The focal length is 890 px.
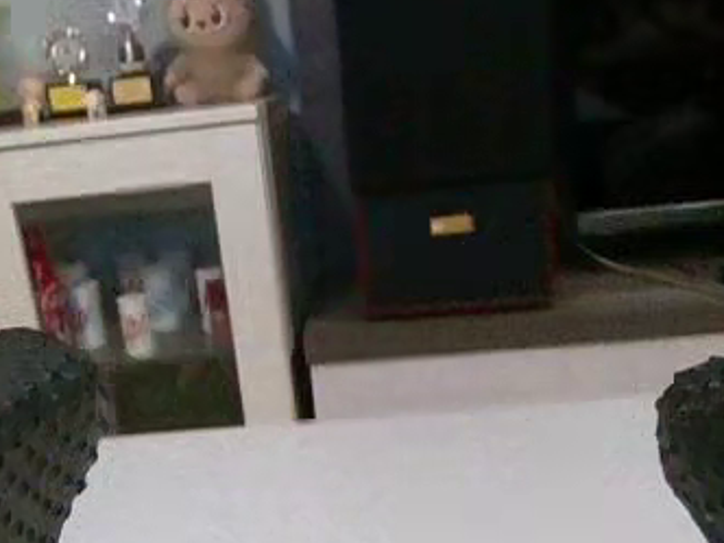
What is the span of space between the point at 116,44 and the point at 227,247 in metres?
0.418

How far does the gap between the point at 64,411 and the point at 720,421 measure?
68 millimetres

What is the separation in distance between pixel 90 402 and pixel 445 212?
2.993 ft

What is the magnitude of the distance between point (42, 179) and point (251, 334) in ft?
0.962

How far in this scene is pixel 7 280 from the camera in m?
0.993

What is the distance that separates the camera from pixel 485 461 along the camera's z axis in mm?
415

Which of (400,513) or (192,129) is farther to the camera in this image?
(192,129)

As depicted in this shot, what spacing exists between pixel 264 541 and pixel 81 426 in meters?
0.286

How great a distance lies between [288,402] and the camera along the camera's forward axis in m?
1.019

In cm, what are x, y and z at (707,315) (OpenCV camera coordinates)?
(38.3, 4.9, 98.5)

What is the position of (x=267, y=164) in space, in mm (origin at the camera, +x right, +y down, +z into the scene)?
(-107, -118, 972)

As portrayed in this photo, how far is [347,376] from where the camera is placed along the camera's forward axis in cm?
100.4

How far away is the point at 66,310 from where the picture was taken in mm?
1048

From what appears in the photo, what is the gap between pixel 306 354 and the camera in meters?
1.014

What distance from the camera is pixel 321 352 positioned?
1.012 m

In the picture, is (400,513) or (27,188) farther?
(27,188)

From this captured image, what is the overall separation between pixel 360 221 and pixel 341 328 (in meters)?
0.128

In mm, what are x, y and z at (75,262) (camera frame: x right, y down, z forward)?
(-350, -10, 1048)

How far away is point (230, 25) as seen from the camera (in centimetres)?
116.4

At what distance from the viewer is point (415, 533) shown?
357 millimetres
